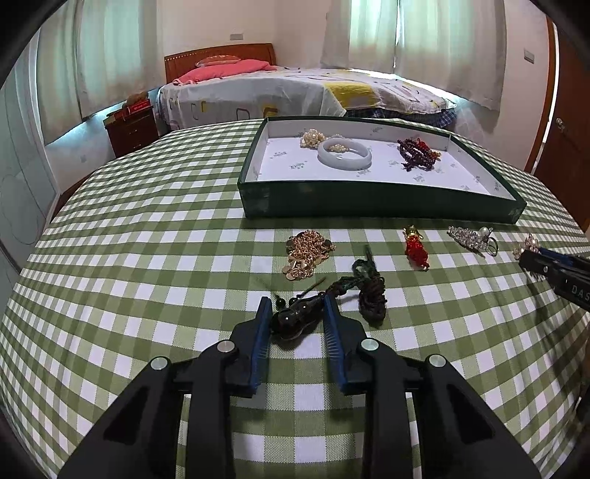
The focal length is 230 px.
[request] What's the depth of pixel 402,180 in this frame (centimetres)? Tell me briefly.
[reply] Pixel 402,180 lies at roughly 23.6 cm from the camera.
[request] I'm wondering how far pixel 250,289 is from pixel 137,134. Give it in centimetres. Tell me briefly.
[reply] The Euclidean distance from pixel 137,134 to pixel 250,289 measures 211.0 cm.
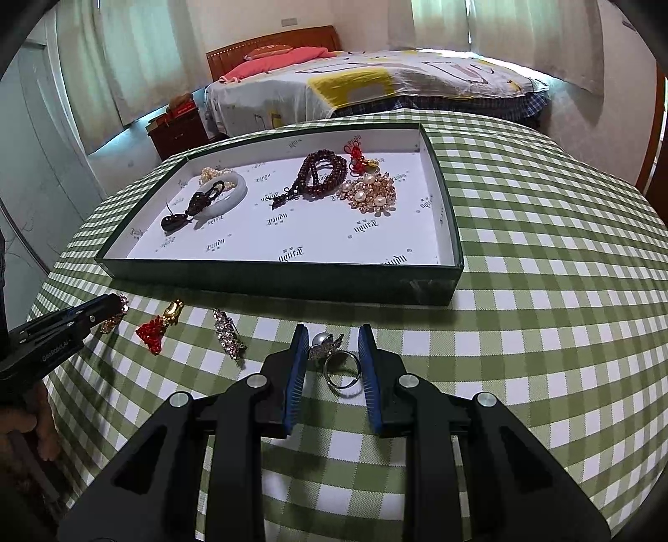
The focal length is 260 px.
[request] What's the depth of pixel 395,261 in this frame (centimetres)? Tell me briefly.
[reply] Pixel 395,261 lies at roughly 16.5 cm from the camera.
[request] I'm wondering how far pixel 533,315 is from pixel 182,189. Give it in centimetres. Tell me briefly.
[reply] The Euclidean distance from pixel 182,189 to pixel 533,315 measures 41.5 cm.
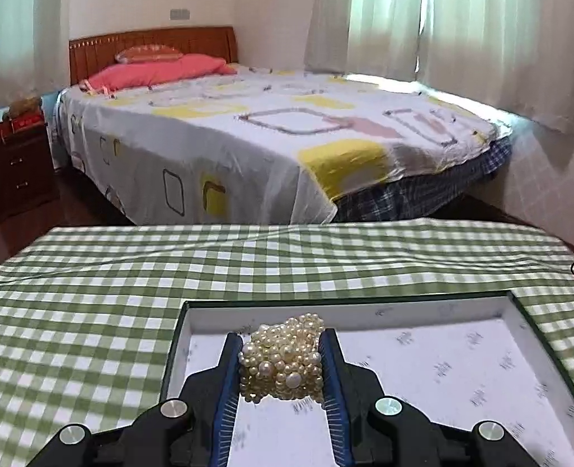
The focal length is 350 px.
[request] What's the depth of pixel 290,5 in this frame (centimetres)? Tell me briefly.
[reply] Pixel 290,5 lies at roughly 206.1 cm from the camera.
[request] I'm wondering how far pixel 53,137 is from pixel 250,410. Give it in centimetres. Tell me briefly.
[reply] The Euclidean distance from pixel 250,410 to pixel 53,137 measures 230.0 cm.
